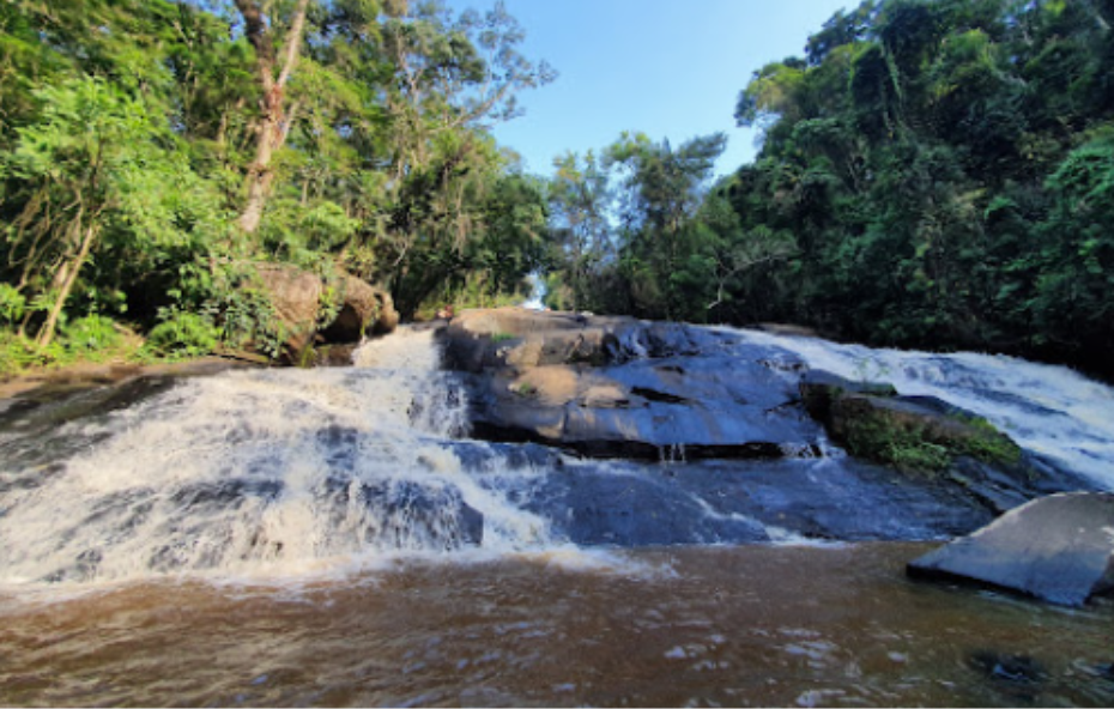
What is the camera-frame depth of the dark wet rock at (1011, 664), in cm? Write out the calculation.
Edges: (967, 661), (1045, 672)
Actual size across the view ≈ 34.4 cm
Size in the image = √((1045 − 967)² + (672 − 661)²) = 79 px
Focal length ≈ 500 px
Depth = focal length × actual size / size in the image = 500 × 34.4 / 79 = 217.7 cm
